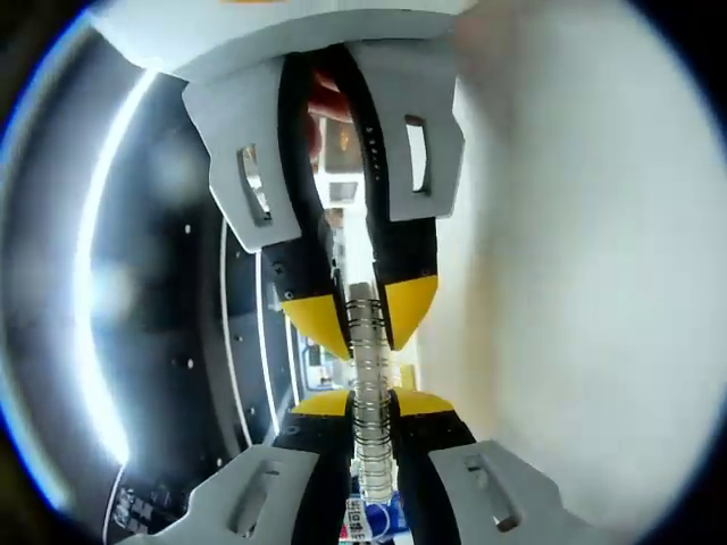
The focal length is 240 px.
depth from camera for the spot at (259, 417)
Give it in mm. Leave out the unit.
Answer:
3649
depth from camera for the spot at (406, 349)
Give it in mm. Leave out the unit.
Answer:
205
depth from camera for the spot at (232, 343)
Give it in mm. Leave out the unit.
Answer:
3308
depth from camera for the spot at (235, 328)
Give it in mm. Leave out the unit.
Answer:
3482
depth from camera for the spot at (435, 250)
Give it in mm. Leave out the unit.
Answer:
77
